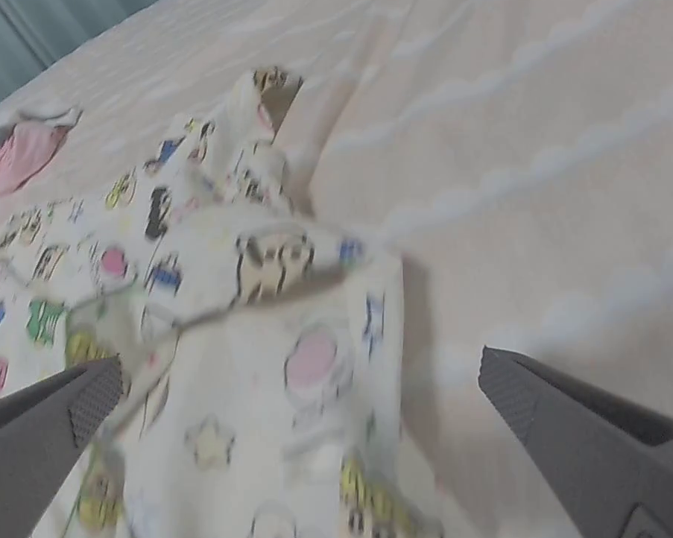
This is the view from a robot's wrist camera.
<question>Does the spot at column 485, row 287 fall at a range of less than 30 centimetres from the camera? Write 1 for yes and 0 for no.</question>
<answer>1</answer>
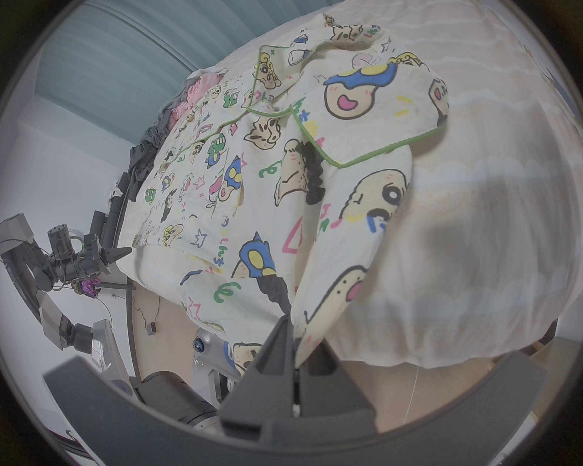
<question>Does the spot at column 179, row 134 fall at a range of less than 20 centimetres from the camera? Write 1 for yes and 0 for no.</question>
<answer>0</answer>
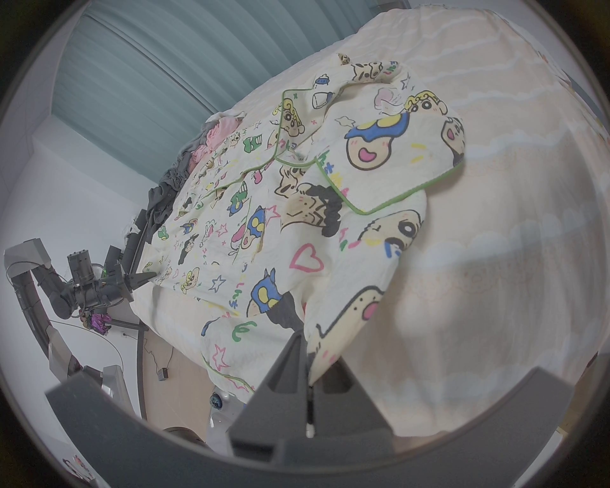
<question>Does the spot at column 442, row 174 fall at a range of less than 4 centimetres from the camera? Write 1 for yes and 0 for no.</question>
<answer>0</answer>
